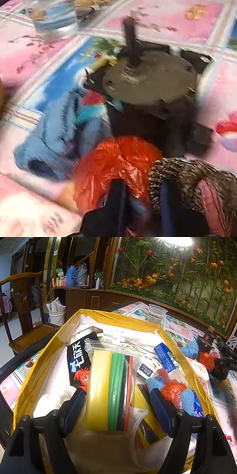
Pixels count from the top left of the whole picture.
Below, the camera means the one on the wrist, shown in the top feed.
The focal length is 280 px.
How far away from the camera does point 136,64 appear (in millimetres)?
164

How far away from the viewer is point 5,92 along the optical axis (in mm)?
266

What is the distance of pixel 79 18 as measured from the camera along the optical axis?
36.4cm

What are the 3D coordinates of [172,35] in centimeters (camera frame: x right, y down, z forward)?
(6.0, -9.3, 30.0)

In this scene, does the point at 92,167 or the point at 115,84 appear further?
the point at 115,84

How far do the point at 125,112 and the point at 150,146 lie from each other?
0.94 inches

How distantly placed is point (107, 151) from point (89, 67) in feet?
0.501

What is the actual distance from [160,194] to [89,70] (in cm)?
18.1

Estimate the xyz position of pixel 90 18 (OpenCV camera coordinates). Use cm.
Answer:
(-3.8, -13.5, 35.8)

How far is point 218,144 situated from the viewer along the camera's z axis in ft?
0.622

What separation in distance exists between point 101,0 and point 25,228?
358 millimetres

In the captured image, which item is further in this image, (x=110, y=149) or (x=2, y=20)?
(x=2, y=20)

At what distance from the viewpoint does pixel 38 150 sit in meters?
0.159

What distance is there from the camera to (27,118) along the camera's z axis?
0.768ft

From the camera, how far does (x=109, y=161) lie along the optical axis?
13.5 cm

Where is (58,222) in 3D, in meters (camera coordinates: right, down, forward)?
(-0.032, 0.055, 0.137)

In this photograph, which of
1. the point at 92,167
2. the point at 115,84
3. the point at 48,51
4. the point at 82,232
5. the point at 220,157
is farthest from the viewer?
the point at 48,51

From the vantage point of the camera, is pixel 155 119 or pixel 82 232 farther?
pixel 155 119

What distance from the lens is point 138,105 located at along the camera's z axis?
0.475 feet

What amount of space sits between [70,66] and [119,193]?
0.196 metres

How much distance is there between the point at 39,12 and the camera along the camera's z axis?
0.298 meters

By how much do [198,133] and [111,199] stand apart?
8.6 cm

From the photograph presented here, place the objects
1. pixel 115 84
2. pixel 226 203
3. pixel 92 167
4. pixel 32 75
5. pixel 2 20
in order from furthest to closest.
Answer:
pixel 2 20, pixel 32 75, pixel 115 84, pixel 92 167, pixel 226 203
